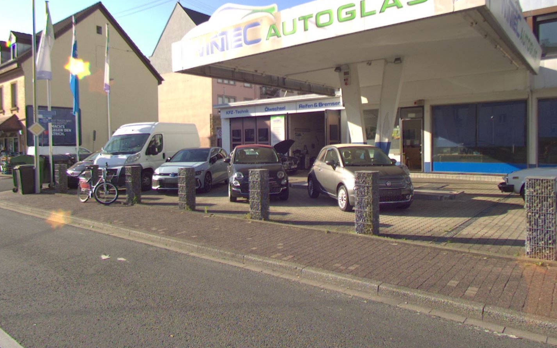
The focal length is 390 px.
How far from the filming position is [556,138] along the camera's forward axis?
1408 centimetres

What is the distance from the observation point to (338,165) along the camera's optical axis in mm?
9231

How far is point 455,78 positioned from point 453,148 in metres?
2.76

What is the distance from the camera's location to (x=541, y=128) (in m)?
14.4

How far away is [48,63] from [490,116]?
1772cm

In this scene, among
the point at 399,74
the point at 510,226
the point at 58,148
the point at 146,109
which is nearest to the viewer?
the point at 510,226

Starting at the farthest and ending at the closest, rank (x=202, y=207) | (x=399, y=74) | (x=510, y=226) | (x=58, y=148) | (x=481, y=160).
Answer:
(x=58, y=148) → (x=481, y=160) → (x=399, y=74) → (x=202, y=207) → (x=510, y=226)

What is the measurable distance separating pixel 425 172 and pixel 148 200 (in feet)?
37.8

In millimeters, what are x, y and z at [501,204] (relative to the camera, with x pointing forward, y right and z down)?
(9765, 5407, 701)

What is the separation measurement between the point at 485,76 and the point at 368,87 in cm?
460

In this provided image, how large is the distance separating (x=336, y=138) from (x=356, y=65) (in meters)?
7.88

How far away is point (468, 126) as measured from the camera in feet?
51.9

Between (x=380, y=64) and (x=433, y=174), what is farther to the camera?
(x=433, y=174)

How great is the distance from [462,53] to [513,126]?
529 cm

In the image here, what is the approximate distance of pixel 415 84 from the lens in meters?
16.1

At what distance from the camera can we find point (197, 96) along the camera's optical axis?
4173 cm

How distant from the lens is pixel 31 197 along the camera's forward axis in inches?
516

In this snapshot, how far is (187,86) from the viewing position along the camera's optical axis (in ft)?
140

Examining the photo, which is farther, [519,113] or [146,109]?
[146,109]

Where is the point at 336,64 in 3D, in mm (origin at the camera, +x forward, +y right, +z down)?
(12342, 1850, -3413)

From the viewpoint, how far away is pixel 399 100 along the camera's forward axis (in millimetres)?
11724

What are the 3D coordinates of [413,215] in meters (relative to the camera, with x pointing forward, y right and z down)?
(8.20, 2.77, 0.82)

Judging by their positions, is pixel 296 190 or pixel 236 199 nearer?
pixel 236 199
